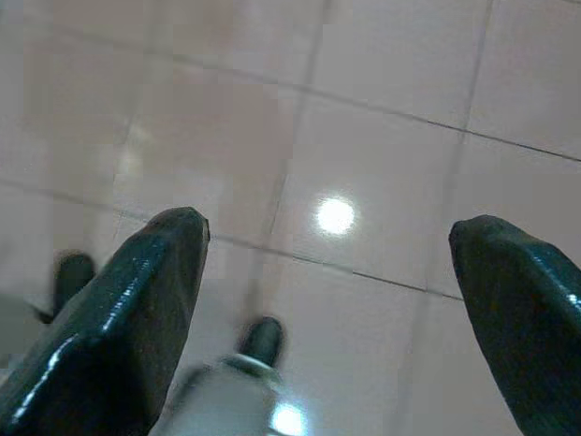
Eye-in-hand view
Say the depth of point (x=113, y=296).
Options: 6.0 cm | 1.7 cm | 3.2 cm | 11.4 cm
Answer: 6.0 cm
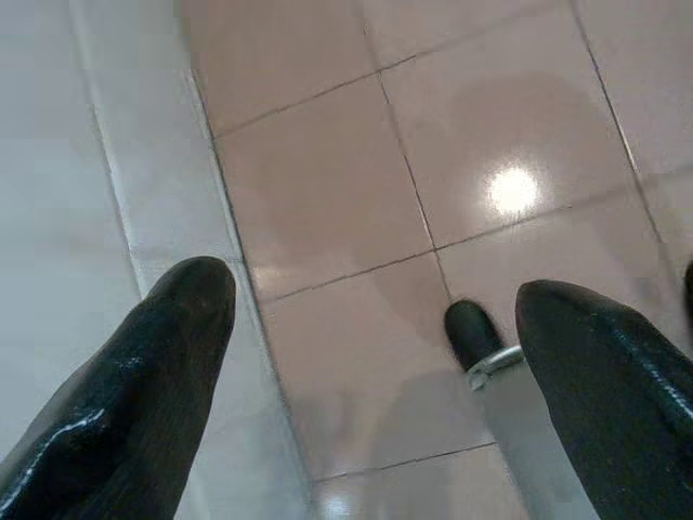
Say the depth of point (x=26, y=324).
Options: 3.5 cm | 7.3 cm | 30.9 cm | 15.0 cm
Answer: 30.9 cm
